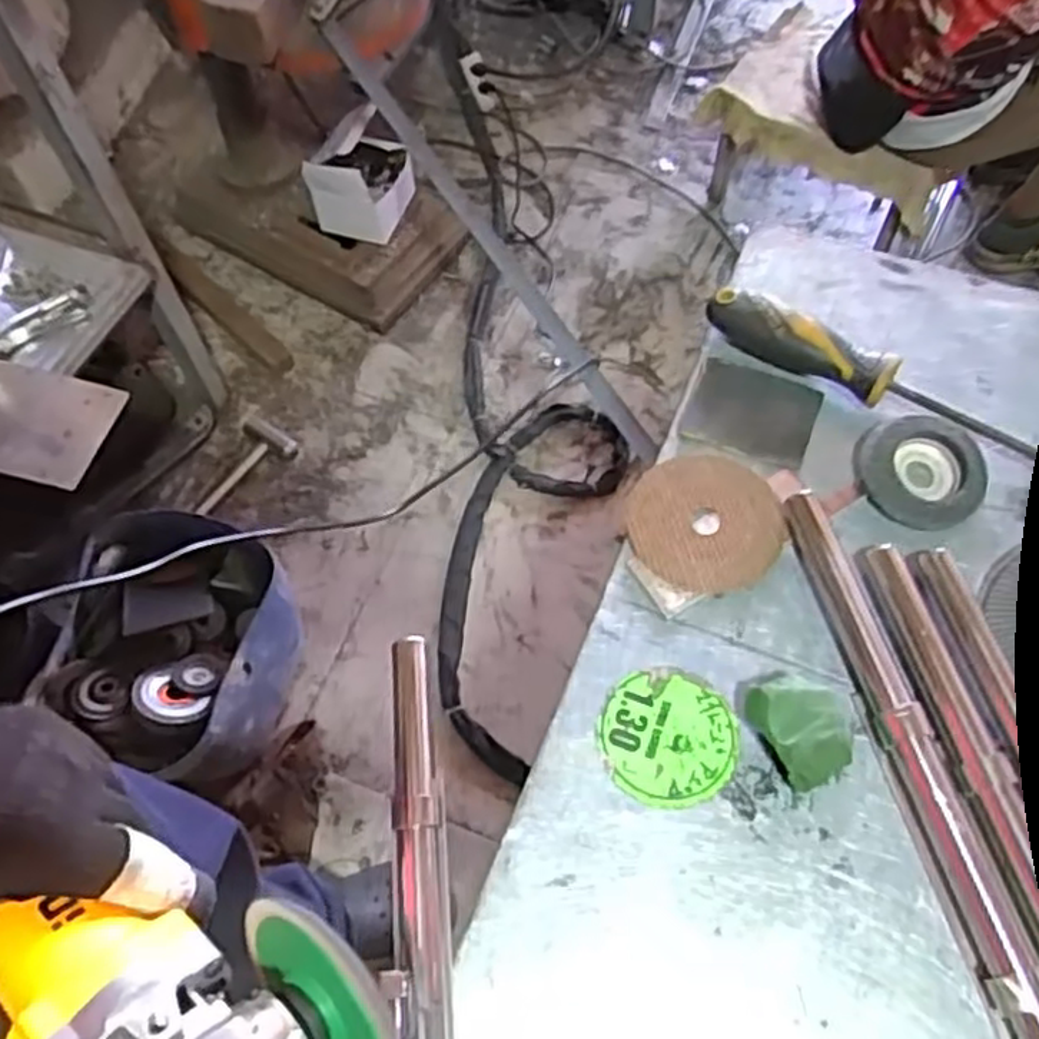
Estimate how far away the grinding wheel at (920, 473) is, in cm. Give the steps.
Edge pixels: (853, 472), (988, 472)
Real span ≈ 7.3 cm
Span in pixels = 988 - 853 = 135 px
Focal length ≈ 910 px
Distance from the camera = focal length * real span / span in pixels = 910 * 7.3 / 135 = 49.2 cm
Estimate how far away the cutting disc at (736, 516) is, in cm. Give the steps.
Edge pixels: (623, 524), (785, 524)
Real span ≈ 8.6 cm
Span in pixels = 785 - 623 = 162 px
Distance from the camera = focal length * real span / span in pixels = 910 * 8.6 / 162 = 48.3 cm
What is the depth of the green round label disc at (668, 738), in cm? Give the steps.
Edge pixels: (597, 738), (739, 738)
Real span ≈ 6.8 cm
Span in pixels = 739 - 597 = 142 px
Distance from the camera = focal length * real span / span in pixels = 910 * 6.8 / 142 = 43.6 cm
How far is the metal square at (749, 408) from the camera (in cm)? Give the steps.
Edge pixels: (684, 403), (811, 434)
Real span ≈ 7.5 cm
Span in pixels = sqrt((811 - 684)^2 + (434 - 403)^2) = 131 px
Distance from the camera = focal length * real span / span in pixels = 910 * 7.5 / 131 = 52.1 cm
